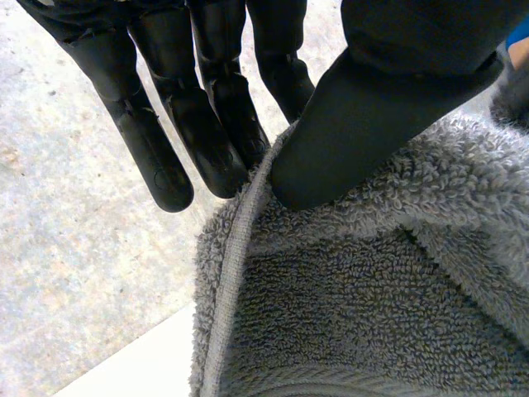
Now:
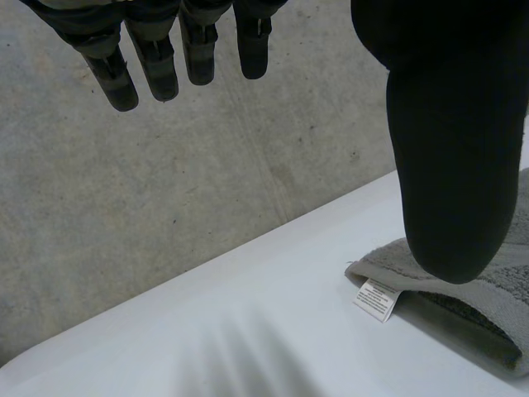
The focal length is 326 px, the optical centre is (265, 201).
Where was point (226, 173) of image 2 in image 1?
[169, 235]
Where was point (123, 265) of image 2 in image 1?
[71, 343]
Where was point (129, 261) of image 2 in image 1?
[77, 338]
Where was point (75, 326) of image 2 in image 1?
out of view
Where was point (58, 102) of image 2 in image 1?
out of view
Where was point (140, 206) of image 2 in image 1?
[84, 281]
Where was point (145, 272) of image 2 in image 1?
[95, 346]
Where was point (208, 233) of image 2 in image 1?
[157, 297]
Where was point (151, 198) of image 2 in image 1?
[95, 272]
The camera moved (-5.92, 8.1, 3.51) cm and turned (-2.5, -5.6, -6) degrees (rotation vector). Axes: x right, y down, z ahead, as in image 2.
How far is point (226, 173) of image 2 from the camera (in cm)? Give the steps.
Match in image 1: (169, 235)
Lens distortion: small
Without the rotation = (169, 235) rotated by (2.5, 5.6, 6) degrees = (201, 212)
Shift in y = 212 - 173 = 39 px
Pixels from centre = 212 - 201 = 11 px
Depth = (focal length * move down - pixels from centre * move ahead) / shift = (326 * 8.1 - 11 * 3.51) / 39 = (2640.6 - 38.61) / 39 = 2601.99 / 39 = 66.7 cm
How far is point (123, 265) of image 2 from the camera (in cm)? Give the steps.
Match in image 1: (71, 343)
Lens distortion: small
Without the rotation = (71, 343) rotated by (2.5, 5.6, 6) degrees = (103, 302)
Shift in y = 302 - 265 = 37 px
Pixels from centre = 302 - 201 = 101 px
Depth = (focal length * move down - pixels from centre * move ahead) / shift = (326 * 8.1 - 101 * 3.51) / 37 = (2640.6 - 354.51) / 37 = 2286.09 / 37 = 61.8 cm
